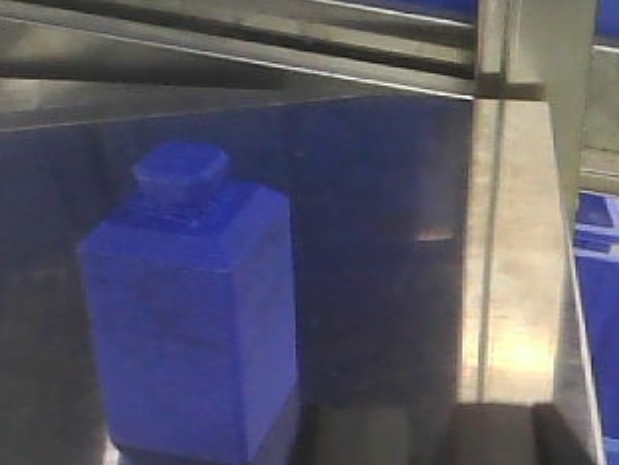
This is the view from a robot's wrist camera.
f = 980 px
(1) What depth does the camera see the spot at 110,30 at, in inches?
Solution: approx. 22.6 inches
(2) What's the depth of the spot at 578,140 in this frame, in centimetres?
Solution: approx. 55.5 centimetres
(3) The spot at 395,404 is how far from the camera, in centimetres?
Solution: approx. 32.3 centimetres
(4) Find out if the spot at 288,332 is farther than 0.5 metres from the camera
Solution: no
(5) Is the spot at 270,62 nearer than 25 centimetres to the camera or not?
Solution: no
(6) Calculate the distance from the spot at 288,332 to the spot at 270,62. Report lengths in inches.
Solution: approx. 11.5 inches
